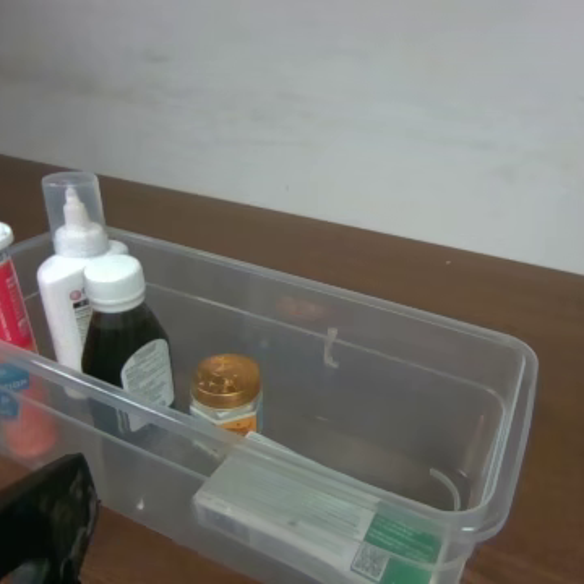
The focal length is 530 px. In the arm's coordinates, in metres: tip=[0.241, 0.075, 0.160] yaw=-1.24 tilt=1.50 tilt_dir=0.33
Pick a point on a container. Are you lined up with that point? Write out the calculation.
Container: at (398, 395)
Where the gripper would land if it went straight down: below the picture
Gap right in the picture ≈ 0.036 m
Gap up in the picture ≈ 0.177 m
Picture right, in the arm's axes = (cos(yaw), sin(yaw)) = (cos(-1.24), sin(-1.24)) = (0.325, -0.946)
Picture up, in the arm's axes = (-sin(yaw), cos(yaw)) = (0.946, 0.325)
Move = gap right * picture right + gap up * picture up = 0.036 * (0.325, -0.946) + 0.177 * (0.946, 0.325) = (0.179, 0.023) m
New position = tip + move = (0.241, 0.075) + (0.179, 0.023) = (0.420, 0.098) m
Distance to move = sqrt(0.179^2 + 0.023^2) = 0.180 m
Lined up (within 0.02 m)? 0.180 >= 0.02, so no
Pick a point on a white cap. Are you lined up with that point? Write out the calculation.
White cap: at (114, 274)
Where the gripper would land if it went straight down: below the picture
Gap right in the picture ≈ -0.123 m
Gap up in the picture ≈ 0.183 m
Picture right, in the arm's axes = (cos(yaw), sin(yaw)) = (cos(-1.24), sin(-1.24)) = (0.325, -0.946)
Picture up, in the arm's axes = (-sin(yaw), cos(yaw)) = (0.946, 0.325)
Move = gap right * picture right + gap up * picture up = -0.123 * (0.325, -0.946) + 0.183 * (0.946, 0.325) = (0.133, 0.176) m
New position = tip + move = (0.241, 0.075) + (0.133, 0.176) = (0.374, 0.251) m
Distance to move = sqrt(0.133^2 + 0.176^2) = 0.221 m
Lined up (within 0.02 m)? 0.221 >= 0.02, so no
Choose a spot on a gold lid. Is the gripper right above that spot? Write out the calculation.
Gold lid: at (226, 386)
Where the gripper would land if it went straight down: below the picture
Gap right in the picture ≈ -0.065 m
Gap up in the picture ≈ 0.175 m
Picture right, in the arm's axes = (cos(yaw), sin(yaw)) = (cos(-1.24), sin(-1.24)) = (0.325, -0.946)
Picture up, in the arm's axes = (-sin(yaw), cos(yaw)) = (0.946, 0.325)
Move = gap right * picture right + gap up * picture up = -0.065 * (0.325, -0.946) + 0.175 * (0.946, 0.325) = (0.144, 0.118) m
New position = tip + move = (0.241, 0.075) + (0.144, 0.118) = (0.385, 0.193) m
Distance to move = sqrt(0.144^2 + 0.118^2) = 0.186 m
Lined up (within 0.02 m)? 0.186 >= 0.02, so no
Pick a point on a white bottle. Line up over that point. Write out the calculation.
White bottle: at (70, 187)
Where the gripper would land if it went straight down: below the picture
Gap right in the picture ≈ -0.162 m
Gap up in the picture ≈ 0.228 m
Picture right, in the arm's axes = (cos(yaw), sin(yaw)) = (cos(-1.24), sin(-1.24)) = (0.325, -0.946)
Picture up, in the arm's axes = (-sin(yaw), cos(yaw)) = (0.946, 0.325)
Move = gap right * picture right + gap up * picture up = -0.162 * (0.325, -0.946) + 0.228 * (0.946, 0.325) = (0.163, 0.227) m
New position = tip + move = (0.241, 0.075) + (0.163, 0.227) = (0.404, 0.302) m
Distance to move = sqrt(0.163^2 + 0.227^2) = 0.279 m
Lined up before moving (within 0.02 m)? 0.279 >= 0.02, so no
